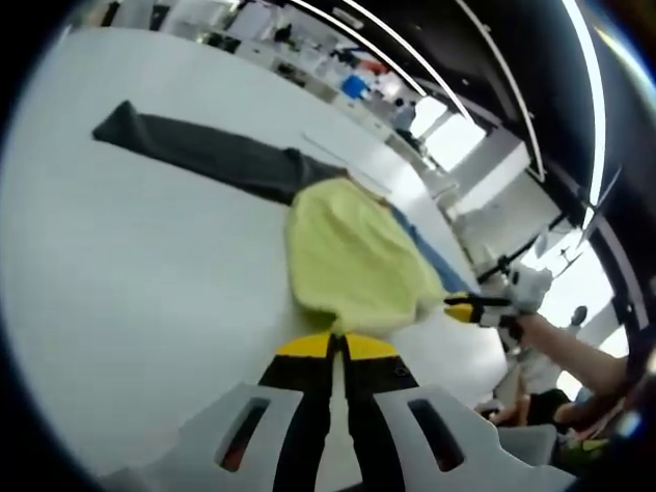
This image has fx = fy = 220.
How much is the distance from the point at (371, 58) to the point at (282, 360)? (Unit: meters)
I'd say 6.55 m.

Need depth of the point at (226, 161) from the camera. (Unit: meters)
Somewhere near 0.24 m.

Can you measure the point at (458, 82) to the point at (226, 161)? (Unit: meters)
approx 5.36 m

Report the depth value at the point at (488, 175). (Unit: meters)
I'd estimate 3.16 m.

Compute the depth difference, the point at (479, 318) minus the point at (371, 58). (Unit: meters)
Just about -3.91 m.

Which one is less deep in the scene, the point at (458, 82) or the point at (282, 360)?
The point at (282, 360).

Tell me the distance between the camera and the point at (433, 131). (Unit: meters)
It's about 4.74 m away.

